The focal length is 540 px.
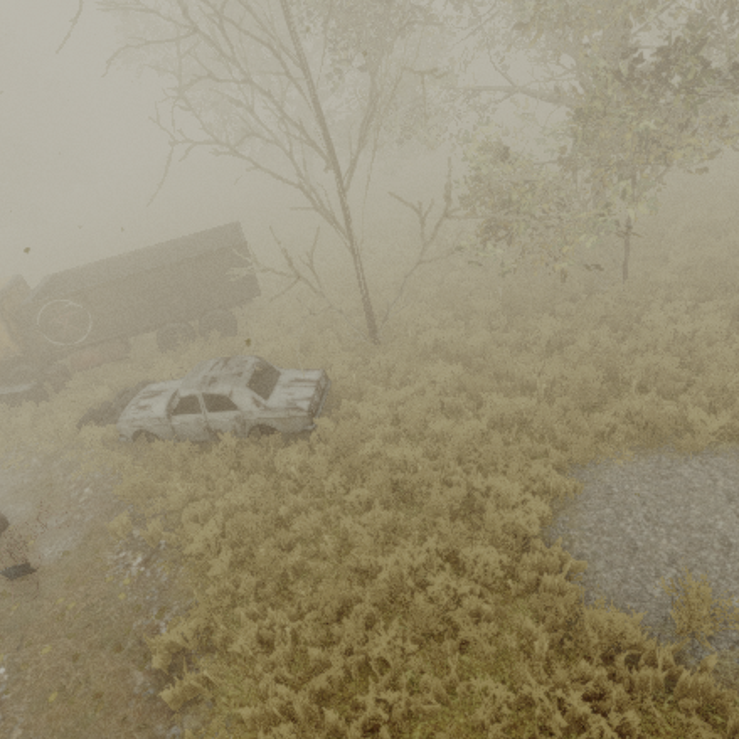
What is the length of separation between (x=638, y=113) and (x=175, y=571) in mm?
9890

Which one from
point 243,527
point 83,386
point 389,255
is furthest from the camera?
point 389,255

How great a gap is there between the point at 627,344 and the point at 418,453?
196 inches

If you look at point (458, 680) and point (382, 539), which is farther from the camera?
point (382, 539)

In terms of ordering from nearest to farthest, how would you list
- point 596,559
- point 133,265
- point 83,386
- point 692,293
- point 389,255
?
point 596,559
point 692,293
point 83,386
point 133,265
point 389,255

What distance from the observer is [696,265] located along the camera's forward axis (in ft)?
43.5

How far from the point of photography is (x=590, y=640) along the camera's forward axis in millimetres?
5617

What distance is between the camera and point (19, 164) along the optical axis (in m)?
32.7

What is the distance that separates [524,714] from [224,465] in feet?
18.9

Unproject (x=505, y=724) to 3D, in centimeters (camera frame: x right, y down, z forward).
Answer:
(130, 344, 509)

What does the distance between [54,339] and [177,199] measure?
92.1ft

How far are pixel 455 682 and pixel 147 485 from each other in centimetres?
630

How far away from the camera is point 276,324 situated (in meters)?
15.1

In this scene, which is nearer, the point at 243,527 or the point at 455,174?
the point at 243,527

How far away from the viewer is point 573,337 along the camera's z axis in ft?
37.4

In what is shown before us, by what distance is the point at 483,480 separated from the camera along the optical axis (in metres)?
7.58

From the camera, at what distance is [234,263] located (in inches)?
552

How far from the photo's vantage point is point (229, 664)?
6.18 meters

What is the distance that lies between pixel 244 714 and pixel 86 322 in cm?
1131

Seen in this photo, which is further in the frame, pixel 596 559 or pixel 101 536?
pixel 101 536

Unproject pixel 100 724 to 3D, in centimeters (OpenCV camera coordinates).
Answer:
(-319, 422, 566)

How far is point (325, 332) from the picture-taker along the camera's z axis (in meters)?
13.4
